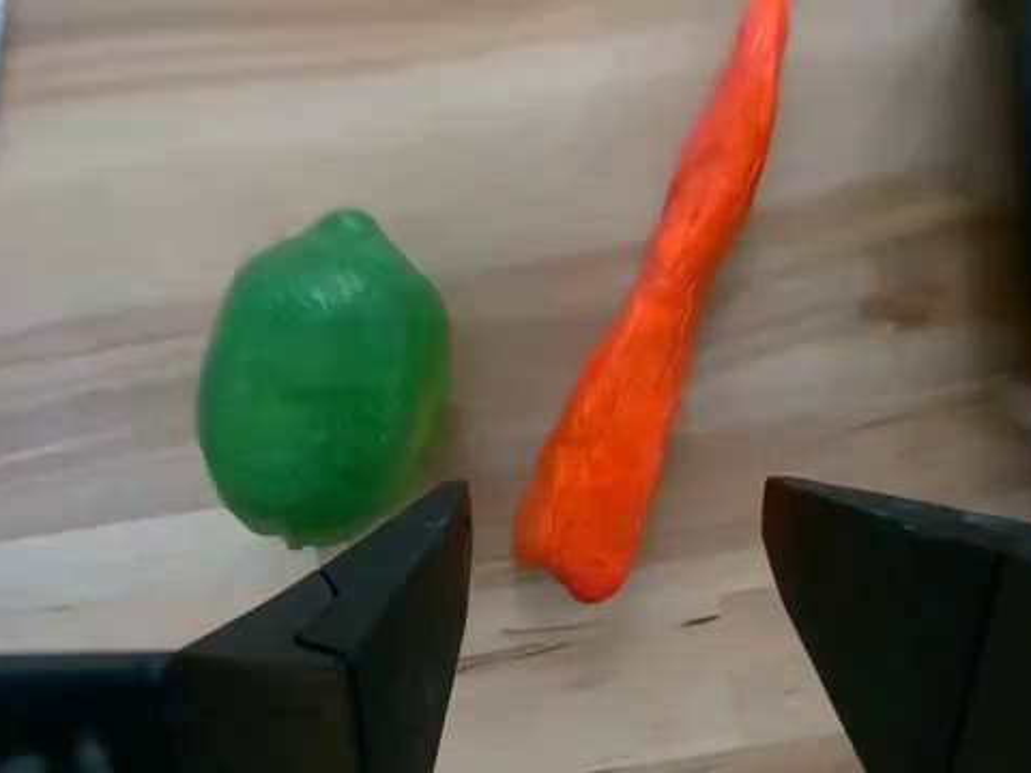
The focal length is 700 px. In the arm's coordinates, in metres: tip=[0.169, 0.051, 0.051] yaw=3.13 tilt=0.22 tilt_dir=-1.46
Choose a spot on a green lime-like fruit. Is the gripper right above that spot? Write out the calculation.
Green lime-like fruit: pixel (323, 376)
Where the gripper would land: (612, 439)
Gap right in the image ≈ -0.056 m
Gap up in the image ≈ 0.017 m
Image right, in the arm's axes = (cos(yaw), sin(yaw)) = (cos(3.13), sin(3.13)) = (-1.000, 0.012)
Image up, in the arm's axes = (-sin(yaw), cos(yaw)) = (-0.012, -1.000)
Move = gap right × image right + gap up × image up = -0.056 × (-1.000, 0.012) + 0.017 × (-0.012, -1.000) = (0.056, -0.018) m
New position = tip + move = (0.169, 0.051) + (0.056, -0.018) = (0.225, 0.033) m
Length of the move = √(0.056² + (-0.018)²) = 0.059 m
Lined up (within 0.02 m)? 0.059 ≥ 0.02, so no
